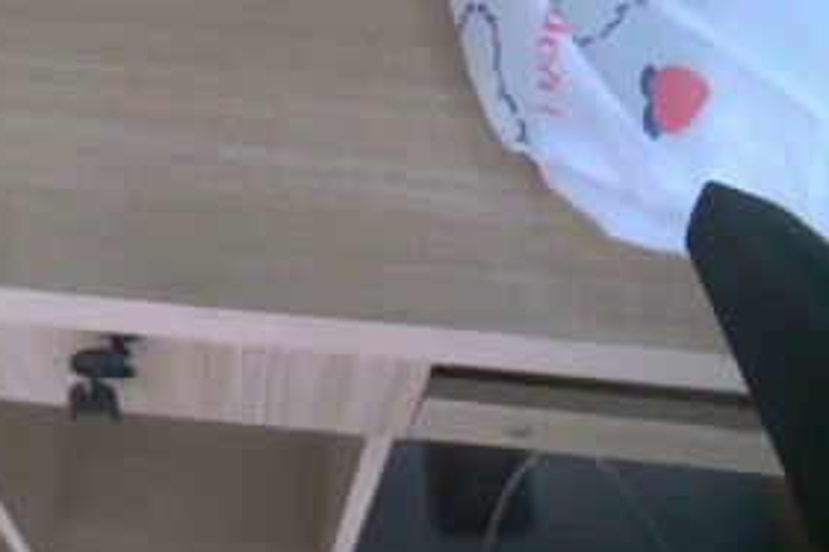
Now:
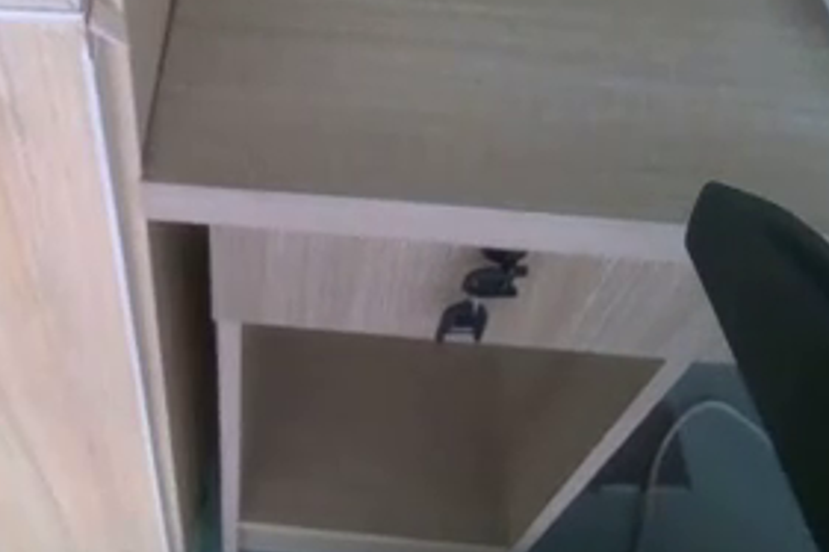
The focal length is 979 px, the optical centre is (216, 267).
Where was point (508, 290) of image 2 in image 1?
[123, 372]
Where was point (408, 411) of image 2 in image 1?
[233, 454]
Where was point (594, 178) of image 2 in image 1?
[183, 258]
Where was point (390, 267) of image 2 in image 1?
[13, 342]
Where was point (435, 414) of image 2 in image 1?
[260, 457]
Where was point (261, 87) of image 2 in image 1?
out of view
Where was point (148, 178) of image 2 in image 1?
out of view
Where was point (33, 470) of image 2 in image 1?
out of view
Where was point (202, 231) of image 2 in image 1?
out of view
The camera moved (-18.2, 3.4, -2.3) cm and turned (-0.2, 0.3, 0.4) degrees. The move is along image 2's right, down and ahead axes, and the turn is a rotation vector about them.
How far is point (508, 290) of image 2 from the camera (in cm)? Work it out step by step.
In image 1: (123, 372)
Lens distortion: small
Corrected for the turn = (123, 372) rotated by (0.2, -0.3, -0.4) degrees = (119, 369)
Parallax in x = 119 - 508 = -389 px
Pixels from centre = 119 - 216 = -97 px
Depth = (focal length · move right - pixels from centre · move ahead) / parallax = (979 · (-18.2) - (-97) · (-2.3)) / (-389) = (-17817.8 - 223.1) / (-389) = -18040.9 / (-389) = 46.4 cm
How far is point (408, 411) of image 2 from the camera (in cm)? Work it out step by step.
In image 1: (233, 454)
Lens distortion: small
Corrected for the turn = (233, 454) rotated by (0.2, -0.3, -0.4) degrees = (229, 450)
Parallax in x = 229 - 408 = -179 px
Pixels from centre = 229 - 216 = 13 px
Depth = (focal length · move right - pixels from centre · move ahead) / parallax = (979 · (-18.2) - 13 · (-2.3)) / (-179) = (-17817.8 - (-29.9)) / (-179) = -17787.9 / (-179) = 99.4 cm
